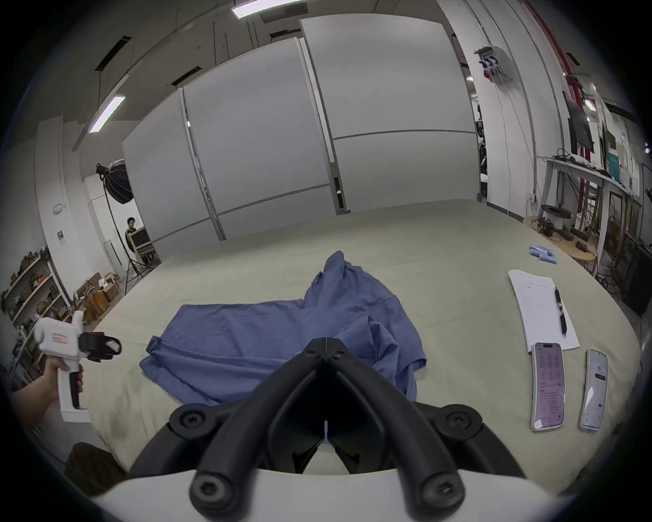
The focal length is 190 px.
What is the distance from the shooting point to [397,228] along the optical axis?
2.206 ft

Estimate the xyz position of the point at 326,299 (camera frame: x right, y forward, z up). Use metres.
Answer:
(0.001, 0.403, -0.080)

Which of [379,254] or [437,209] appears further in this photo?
[437,209]

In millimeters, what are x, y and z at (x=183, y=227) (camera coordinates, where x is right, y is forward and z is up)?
(-1294, 1434, 306)

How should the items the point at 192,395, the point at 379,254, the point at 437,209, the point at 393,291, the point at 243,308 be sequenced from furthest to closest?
the point at 437,209, the point at 379,254, the point at 243,308, the point at 393,291, the point at 192,395

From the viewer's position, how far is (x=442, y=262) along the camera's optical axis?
1.440 feet

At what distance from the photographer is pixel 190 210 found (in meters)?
1.360

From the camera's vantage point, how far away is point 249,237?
1.000 meters

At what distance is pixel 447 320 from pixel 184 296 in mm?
770

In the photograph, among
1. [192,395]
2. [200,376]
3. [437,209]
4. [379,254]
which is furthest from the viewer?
[437,209]

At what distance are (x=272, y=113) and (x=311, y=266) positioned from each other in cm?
117.1

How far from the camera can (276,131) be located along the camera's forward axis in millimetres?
1099

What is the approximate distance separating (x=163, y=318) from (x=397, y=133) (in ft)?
5.195

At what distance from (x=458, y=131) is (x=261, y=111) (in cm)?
144.7

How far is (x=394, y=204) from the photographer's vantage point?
51.83 inches

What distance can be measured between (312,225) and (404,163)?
0.840m

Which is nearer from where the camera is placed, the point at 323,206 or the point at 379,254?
the point at 379,254

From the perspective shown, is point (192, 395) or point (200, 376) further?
point (200, 376)

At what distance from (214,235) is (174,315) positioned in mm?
1183

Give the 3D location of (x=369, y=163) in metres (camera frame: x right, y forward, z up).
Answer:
(0.299, 1.187, 0.665)

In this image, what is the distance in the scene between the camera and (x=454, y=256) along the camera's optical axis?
446 mm

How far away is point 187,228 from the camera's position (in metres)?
1.439

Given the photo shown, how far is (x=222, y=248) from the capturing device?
93.7 cm
